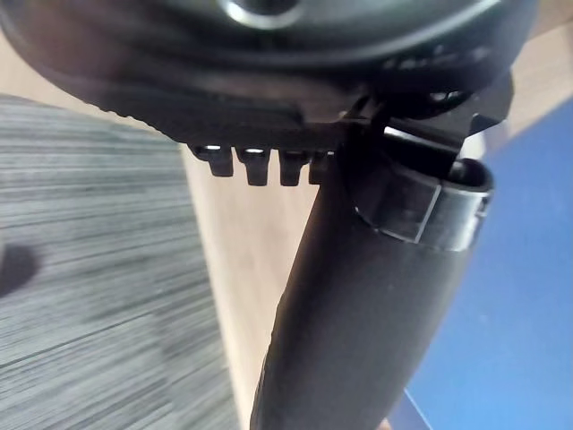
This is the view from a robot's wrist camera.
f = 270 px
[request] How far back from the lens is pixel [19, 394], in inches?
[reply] 14.1
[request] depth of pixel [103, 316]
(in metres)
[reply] 0.442
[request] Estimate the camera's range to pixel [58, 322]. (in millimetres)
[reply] 403
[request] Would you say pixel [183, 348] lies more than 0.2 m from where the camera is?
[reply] yes
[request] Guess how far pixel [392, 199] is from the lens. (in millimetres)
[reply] 46
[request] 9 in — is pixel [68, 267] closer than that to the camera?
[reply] no
